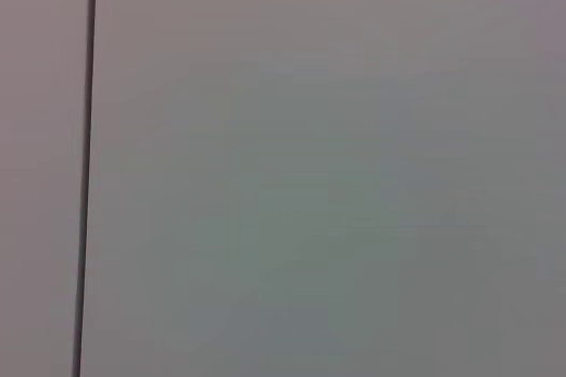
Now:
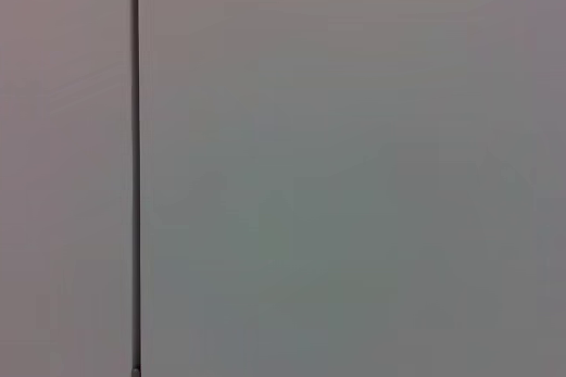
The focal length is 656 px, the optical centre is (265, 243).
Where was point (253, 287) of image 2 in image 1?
[190, 369]
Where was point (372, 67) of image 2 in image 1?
[305, 168]
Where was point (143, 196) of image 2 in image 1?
[88, 280]
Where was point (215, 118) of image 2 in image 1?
[160, 209]
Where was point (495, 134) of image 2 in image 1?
[416, 231]
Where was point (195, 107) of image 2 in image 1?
[141, 198]
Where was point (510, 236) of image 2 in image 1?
[430, 325]
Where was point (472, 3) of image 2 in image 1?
[393, 116]
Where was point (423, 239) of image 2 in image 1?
[350, 326]
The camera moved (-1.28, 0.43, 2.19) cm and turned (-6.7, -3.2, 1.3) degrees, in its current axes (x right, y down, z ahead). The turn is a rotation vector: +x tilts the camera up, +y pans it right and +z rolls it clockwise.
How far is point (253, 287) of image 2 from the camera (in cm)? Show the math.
Same point in image 1: (190, 369)
Lens distortion: small
Corrected for the turn = (190, 369) rotated by (6.7, 3.2, -1.3) degrees = (230, 292)
Shift in x = 230 - 253 = -23 px
Pixels from centre = 230 - 265 = -35 px
Depth = (focal length * move right - pixels from centre * move ahead) / shift = (656 * (-1.28) - (-35) * 2.19) / (-23) = (-839.68 - (-76.65)) / (-23) = -763.03 / (-23) = 33.2 cm
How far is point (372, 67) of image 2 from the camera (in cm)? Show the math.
Same point in image 1: (305, 168)
Lens distortion: small
Corrected for the turn = (305, 168) rotated by (6.7, 3.2, -1.3) degrees = (341, 87)
Shift in x = 341 - 372 = -31 px
Pixels from centre = 341 - 265 = 76 px
Depth = (focal length * move right - pixels from centre * move ahead) / shift = (656 * (-1.28) - 76 * 2.19) / (-31) = (-839.68 - 166.44) / (-31) = -1006.12 / (-31) = 32.5 cm
